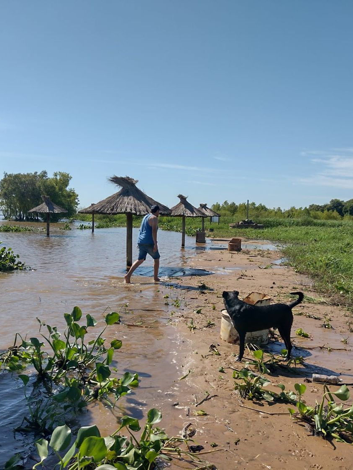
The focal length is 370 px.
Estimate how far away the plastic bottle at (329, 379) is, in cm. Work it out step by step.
Edges: (311, 377), (342, 381)
Actual span ≈ 33.3 cm
Apparent span = sqrt((342 - 311)^2 + (381 - 377)^2) = 31 px
Distance = focal length * actual span / apparent span = 370 * 33.3 / 31 = 397.5 cm
